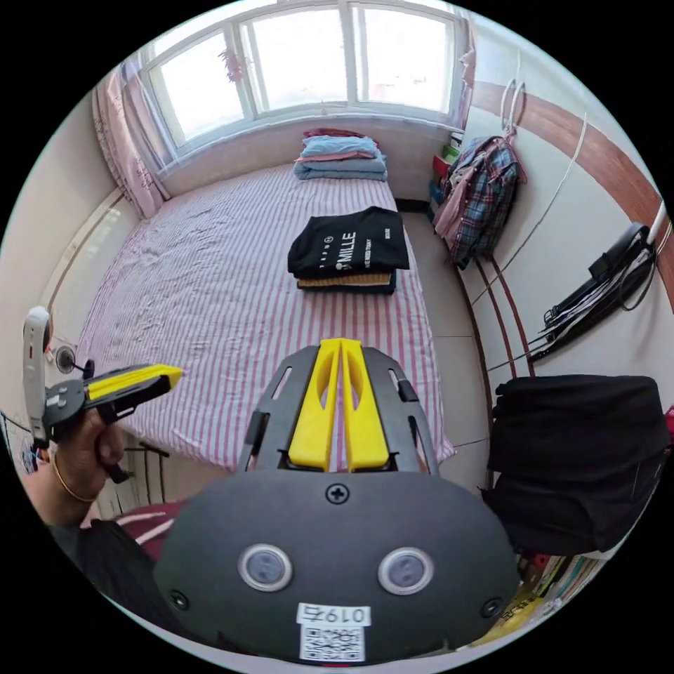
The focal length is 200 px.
Input: Can you tell how far the surface at <205, 337> is from the camera? Reply in plain English.
Output: 76.8 centimetres or so.
Input: Looking at this photo, what's the depth of the surface at <454, 262>? Reply in plain English.
Output: 120.4 centimetres, roughly.
Input: Could you check if the surface at <456, 371> is closer to the camera than 200 centimetres? Write 1 for yes and 0 for no.
Output: 1
Input: What distance is the surface at <392, 204> from the camera at? Reply in plain English.
Output: Maybe 95.8 centimetres.
Input: Which is the more faraway one, the surface at <425, 398> or the surface at <451, 465>? Reply in plain English.
Output: The more distant is the surface at <451, 465>.
